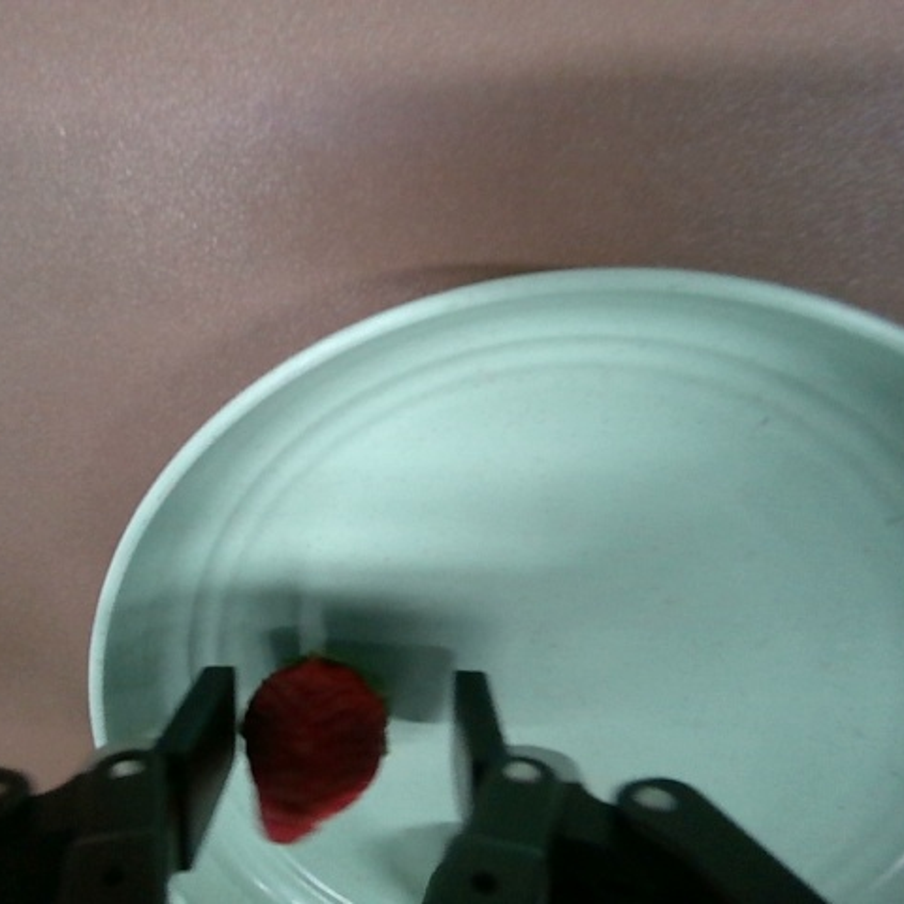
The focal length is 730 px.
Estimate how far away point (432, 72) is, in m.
0.12
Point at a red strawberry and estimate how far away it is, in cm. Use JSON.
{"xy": [313, 729], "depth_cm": 14.3}
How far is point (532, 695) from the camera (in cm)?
16.5
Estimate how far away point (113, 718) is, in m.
0.15
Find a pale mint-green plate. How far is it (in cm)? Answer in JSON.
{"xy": [669, 500], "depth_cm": 14.4}
